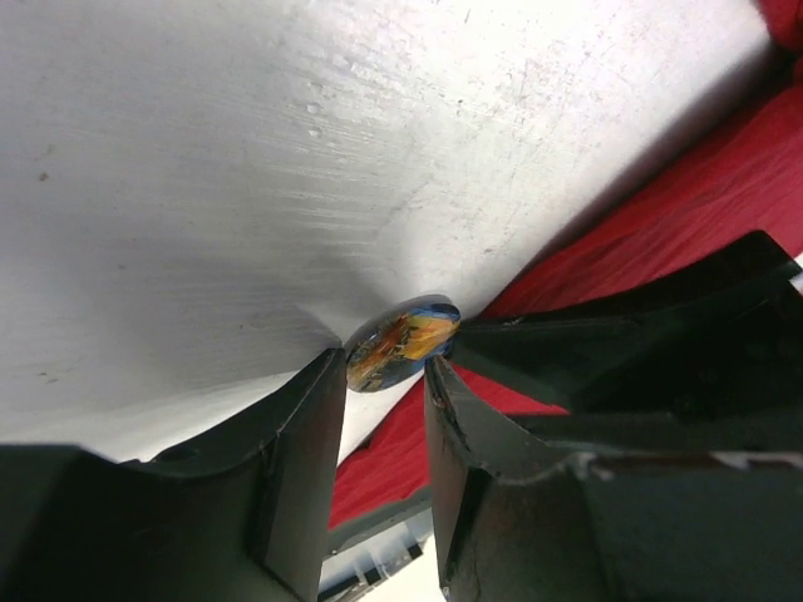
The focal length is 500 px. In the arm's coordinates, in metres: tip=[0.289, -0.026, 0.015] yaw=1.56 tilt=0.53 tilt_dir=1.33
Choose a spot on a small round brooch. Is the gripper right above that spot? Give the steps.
Small round brooch: at (402, 344)
Going straight down, the gripper lands at: (373, 349)
Offset right in the image ≈ 0.010 m
Offset up in the image ≈ -0.005 m
Image right, in the arm's axes = (cos(yaw), sin(yaw)) = (cos(1.56), sin(1.56)) = (0.011, 1.000)
Image up, in the arm's axes = (-sin(yaw), cos(yaw)) = (-1.000, 0.011)
Move = offset right × image right + offset up × image up = 0.010 × (0.011, 1.000) + (-0.005) × (-1.000, 0.011) = (0.005, 0.010) m
Target = tip + move = (0.289, -0.026) + (0.005, 0.010) = (0.294, -0.016) m
Length of the move = √(0.005² + 0.010²) = 0.011 m
Lined up (within 0.02 m)? 0.011 < 0.02, so yes
